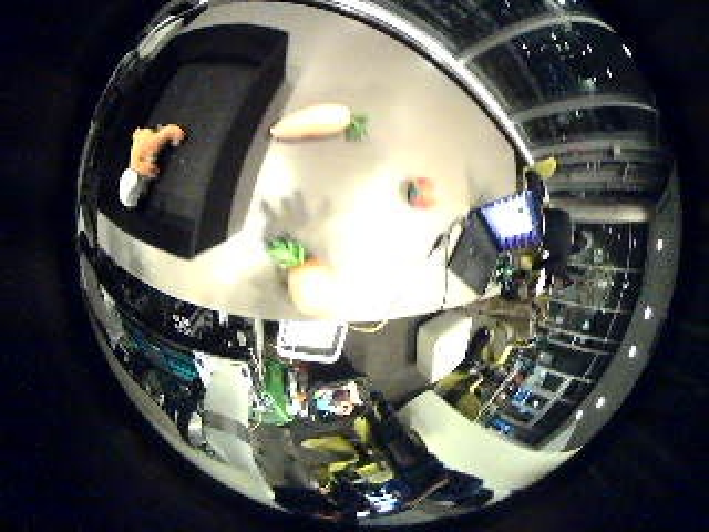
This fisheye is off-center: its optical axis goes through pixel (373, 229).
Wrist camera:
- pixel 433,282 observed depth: 20.1 inches.
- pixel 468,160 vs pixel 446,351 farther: Pixel 446,351.
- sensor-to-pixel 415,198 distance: 16.2 inches.
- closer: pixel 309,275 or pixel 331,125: Pixel 309,275.
